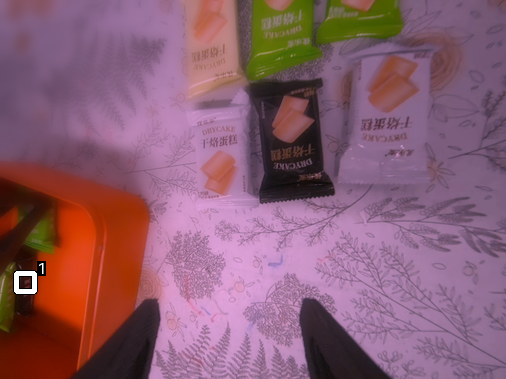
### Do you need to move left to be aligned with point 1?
Yes.

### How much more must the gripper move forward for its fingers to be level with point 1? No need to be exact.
4 inches.

